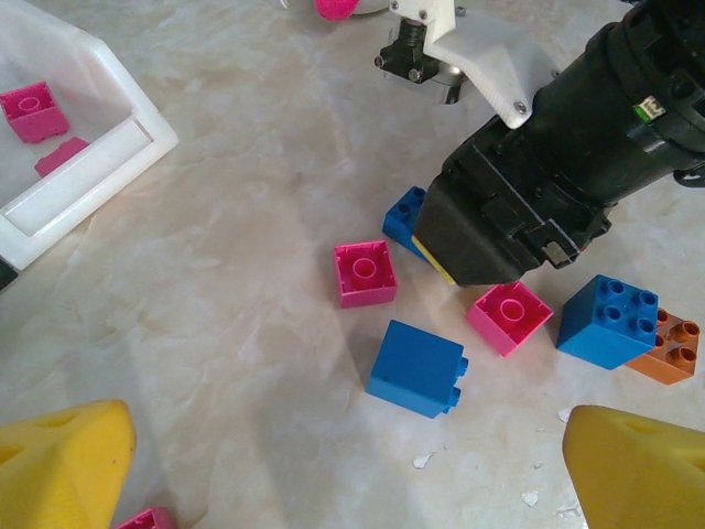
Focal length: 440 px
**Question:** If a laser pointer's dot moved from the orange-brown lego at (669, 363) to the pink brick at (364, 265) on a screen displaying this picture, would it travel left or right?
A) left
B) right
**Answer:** A

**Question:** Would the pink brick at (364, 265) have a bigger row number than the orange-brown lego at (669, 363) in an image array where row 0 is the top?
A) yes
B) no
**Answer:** B

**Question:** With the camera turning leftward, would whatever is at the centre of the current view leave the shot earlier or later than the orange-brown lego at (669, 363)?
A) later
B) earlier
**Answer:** A

